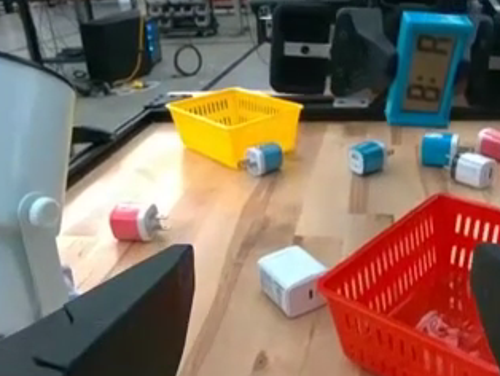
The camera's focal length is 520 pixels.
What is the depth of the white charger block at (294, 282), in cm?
37.8
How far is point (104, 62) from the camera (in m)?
4.386
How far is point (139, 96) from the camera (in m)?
4.095
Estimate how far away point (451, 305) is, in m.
0.359
